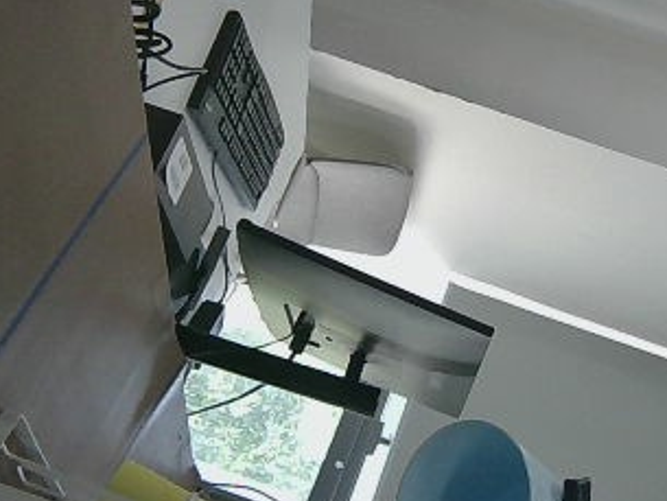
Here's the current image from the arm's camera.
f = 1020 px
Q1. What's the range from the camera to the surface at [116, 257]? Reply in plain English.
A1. Along the camera's viewing axis, the surface at [116, 257] is 0.943 meters out.

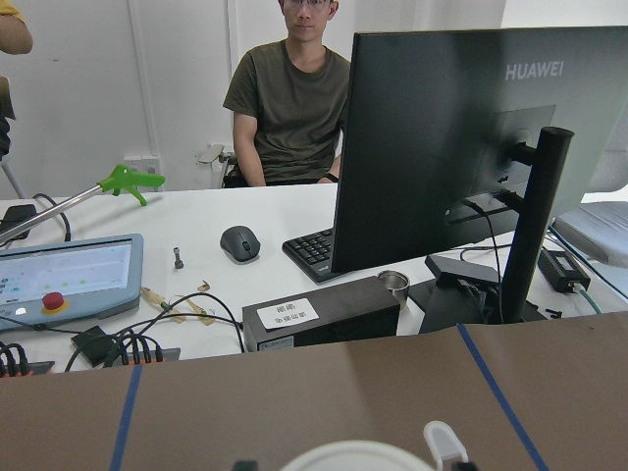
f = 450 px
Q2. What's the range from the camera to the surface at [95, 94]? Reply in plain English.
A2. Along the camera's viewing axis, the surface at [95, 94] is 2.122 meters out.

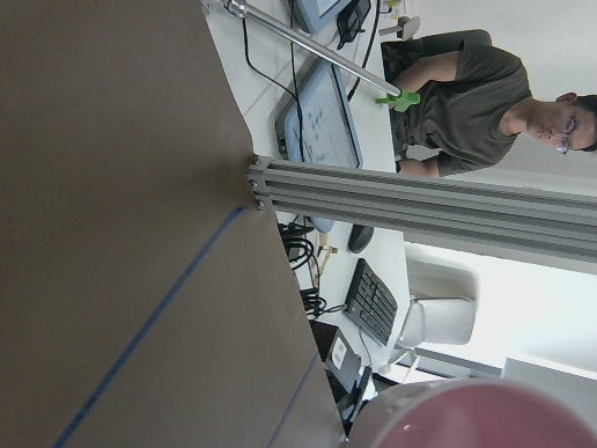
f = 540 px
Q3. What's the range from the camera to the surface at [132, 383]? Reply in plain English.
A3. Along the camera's viewing axis, the surface at [132, 383] is 0.523 meters out.

